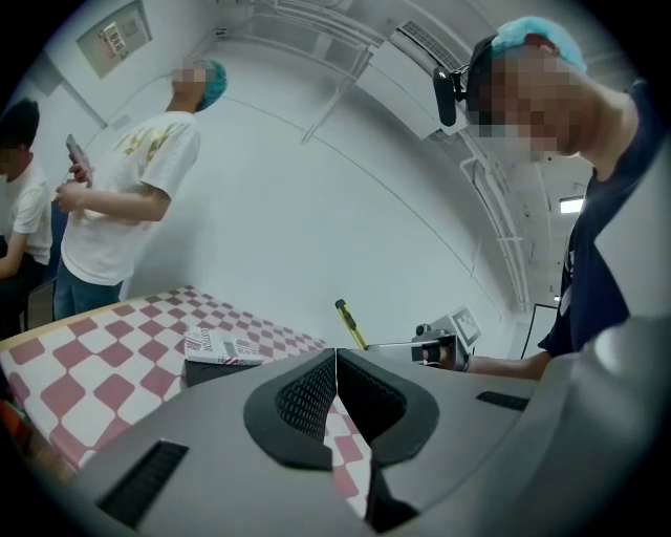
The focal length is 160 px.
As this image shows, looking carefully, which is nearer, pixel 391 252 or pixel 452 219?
pixel 391 252

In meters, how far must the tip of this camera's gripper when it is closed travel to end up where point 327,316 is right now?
1.04

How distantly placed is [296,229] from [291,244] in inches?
4.31

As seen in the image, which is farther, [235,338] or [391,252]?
[391,252]

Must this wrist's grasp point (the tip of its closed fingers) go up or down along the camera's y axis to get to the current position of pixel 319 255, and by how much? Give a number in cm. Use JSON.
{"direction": "up", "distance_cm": 14.6}

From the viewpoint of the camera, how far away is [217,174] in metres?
0.82

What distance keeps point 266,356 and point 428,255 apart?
156.6 cm

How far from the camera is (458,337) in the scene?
17.6 centimetres

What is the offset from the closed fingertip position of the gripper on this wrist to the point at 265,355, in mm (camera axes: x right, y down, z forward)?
(-300, 310, 477)

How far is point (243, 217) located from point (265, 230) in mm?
166

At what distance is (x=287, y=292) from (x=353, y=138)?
4.491 feet

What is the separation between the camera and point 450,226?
5.144ft

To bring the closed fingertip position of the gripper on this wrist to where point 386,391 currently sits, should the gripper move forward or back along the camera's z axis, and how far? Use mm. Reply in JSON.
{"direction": "back", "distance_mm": 53}

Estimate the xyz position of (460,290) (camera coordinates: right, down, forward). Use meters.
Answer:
(1.589, 0.269, 1.689)

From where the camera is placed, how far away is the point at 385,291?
4.167 ft

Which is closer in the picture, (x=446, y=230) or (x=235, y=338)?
(x=235, y=338)

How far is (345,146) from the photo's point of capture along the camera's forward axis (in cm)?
111.3

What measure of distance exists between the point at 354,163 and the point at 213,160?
106.1 cm

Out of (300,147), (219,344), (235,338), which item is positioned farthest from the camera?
(300,147)

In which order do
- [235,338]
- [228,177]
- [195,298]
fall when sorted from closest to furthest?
[235,338], [195,298], [228,177]

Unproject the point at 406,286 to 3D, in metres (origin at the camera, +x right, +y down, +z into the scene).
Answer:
(0.640, 0.163, 1.349)

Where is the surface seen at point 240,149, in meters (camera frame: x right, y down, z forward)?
(-0.663, -0.839, 0.856)

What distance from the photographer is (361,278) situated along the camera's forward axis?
3.907ft

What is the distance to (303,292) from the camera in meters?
1.05

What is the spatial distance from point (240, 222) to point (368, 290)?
1026 millimetres

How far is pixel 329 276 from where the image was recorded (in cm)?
110.6

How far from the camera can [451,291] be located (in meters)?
1.61
